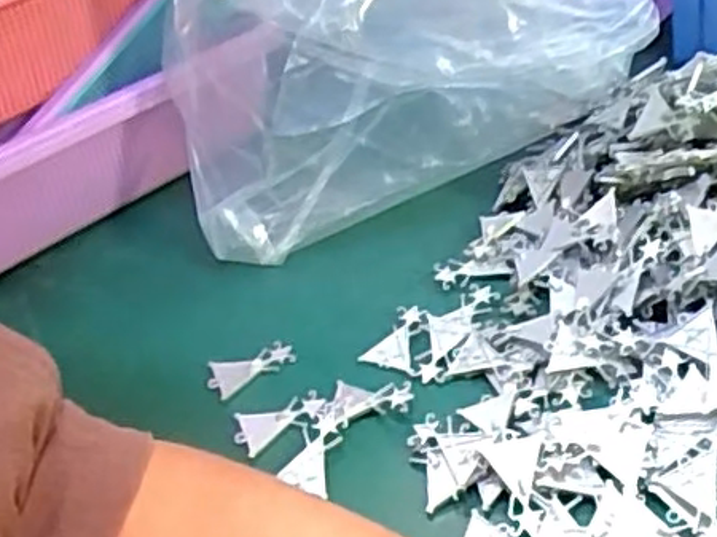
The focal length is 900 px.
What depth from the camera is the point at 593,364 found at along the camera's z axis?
1.411 ft

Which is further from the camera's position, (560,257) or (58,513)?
(560,257)

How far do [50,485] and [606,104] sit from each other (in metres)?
0.393

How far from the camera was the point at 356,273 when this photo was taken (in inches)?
21.36

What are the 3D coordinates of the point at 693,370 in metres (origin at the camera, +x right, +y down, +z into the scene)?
(0.155, 0.047, 0.403)

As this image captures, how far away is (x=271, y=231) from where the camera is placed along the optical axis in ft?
1.845

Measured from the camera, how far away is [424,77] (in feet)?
1.783

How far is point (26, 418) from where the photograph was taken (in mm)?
262

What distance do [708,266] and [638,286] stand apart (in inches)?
1.62

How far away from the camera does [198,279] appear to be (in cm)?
56.2

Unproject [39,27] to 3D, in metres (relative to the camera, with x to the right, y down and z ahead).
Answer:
(-0.182, -0.140, 0.543)

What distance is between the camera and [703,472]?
368 mm

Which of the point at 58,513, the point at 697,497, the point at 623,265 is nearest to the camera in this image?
the point at 58,513

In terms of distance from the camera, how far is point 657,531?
357mm

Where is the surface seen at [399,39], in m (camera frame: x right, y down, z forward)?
(0.025, -0.133, 0.518)

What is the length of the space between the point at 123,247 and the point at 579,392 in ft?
1.053

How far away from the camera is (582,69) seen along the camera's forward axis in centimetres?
54.2

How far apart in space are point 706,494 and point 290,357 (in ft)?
0.738

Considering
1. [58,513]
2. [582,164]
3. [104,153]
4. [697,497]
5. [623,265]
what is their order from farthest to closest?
[104,153], [582,164], [623,265], [697,497], [58,513]

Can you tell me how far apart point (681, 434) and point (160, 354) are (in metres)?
0.282

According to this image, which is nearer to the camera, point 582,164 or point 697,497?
point 697,497

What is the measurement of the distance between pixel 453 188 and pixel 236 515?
33.4 centimetres
